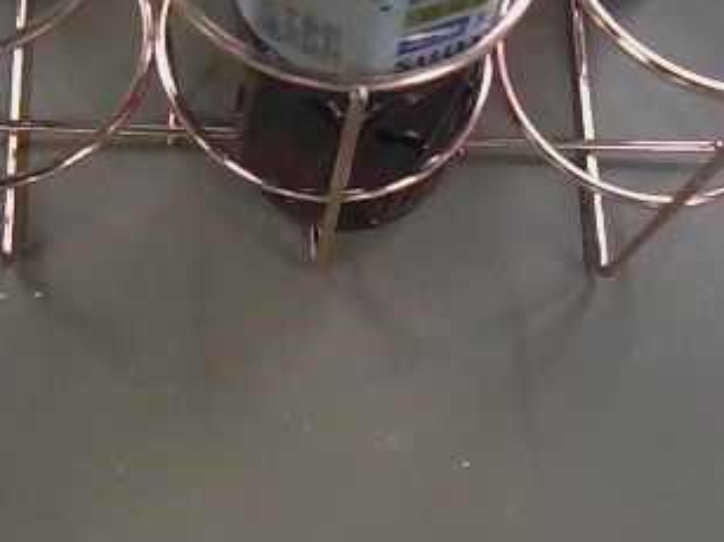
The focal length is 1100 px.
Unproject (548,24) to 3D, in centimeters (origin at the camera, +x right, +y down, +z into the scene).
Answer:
(6.2, -8.2, 37.2)

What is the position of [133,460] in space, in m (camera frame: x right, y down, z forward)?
(-0.065, 0.054, 0.309)

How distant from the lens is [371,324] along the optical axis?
1.083 ft

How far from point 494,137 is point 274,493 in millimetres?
133

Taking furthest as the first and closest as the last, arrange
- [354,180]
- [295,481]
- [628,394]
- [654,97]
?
[654,97] → [628,394] → [295,481] → [354,180]

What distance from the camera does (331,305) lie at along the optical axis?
1.085 ft

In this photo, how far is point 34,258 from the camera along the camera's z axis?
325mm

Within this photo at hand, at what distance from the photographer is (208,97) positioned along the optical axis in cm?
34.8

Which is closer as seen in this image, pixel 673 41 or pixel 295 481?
pixel 295 481

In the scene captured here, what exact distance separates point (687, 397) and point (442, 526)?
3.44 inches

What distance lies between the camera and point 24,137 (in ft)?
1.11

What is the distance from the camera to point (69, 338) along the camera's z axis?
0.32 m

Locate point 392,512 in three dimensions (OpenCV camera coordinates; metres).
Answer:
(0.009, 0.070, 0.312)

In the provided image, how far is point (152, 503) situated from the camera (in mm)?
305

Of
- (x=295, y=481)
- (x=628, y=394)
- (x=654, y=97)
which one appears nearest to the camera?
(x=295, y=481)

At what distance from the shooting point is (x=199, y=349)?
12.65 inches

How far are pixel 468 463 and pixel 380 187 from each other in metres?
0.09

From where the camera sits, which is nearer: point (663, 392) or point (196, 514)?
point (196, 514)

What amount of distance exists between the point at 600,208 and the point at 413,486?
0.349 ft

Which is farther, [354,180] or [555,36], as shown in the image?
[555,36]

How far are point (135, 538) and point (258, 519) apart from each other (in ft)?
0.11

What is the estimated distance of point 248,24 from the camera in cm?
23.9

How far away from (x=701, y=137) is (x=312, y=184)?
0.14 metres
